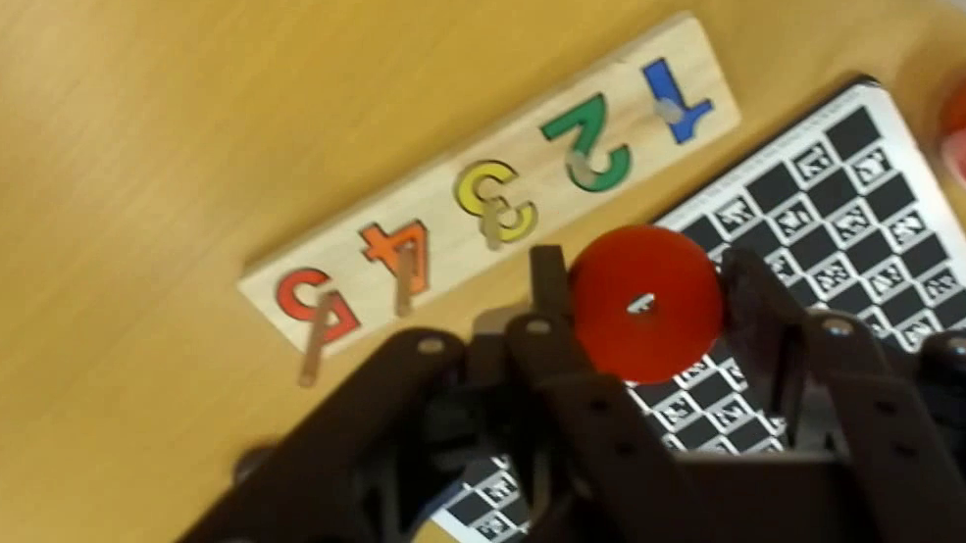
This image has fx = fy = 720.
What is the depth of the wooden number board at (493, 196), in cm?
30.1
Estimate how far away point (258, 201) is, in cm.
29.8
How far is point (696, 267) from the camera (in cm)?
16.6
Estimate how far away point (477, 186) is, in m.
0.294
